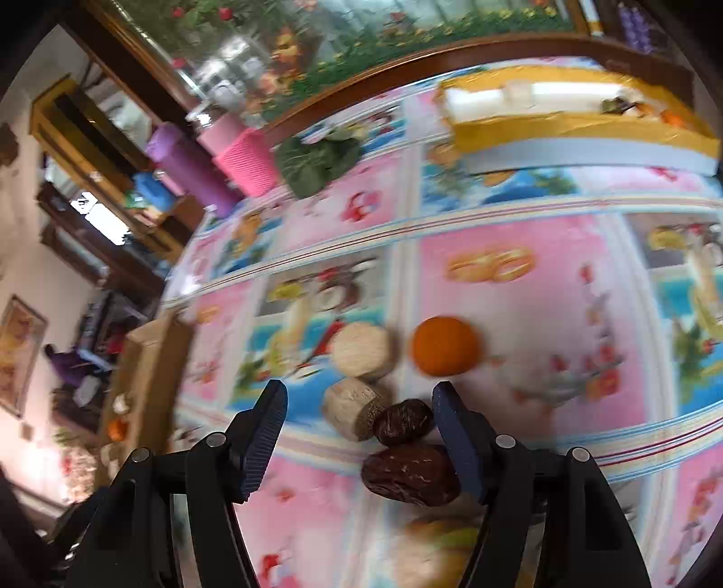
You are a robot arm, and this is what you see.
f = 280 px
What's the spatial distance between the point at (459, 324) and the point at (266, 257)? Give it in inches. ~8.8 inches.
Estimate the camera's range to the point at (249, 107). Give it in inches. ~40.3 inches.
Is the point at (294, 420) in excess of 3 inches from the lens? Yes.
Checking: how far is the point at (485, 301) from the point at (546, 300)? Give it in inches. ~1.3 inches.
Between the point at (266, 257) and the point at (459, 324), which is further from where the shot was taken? The point at (266, 257).
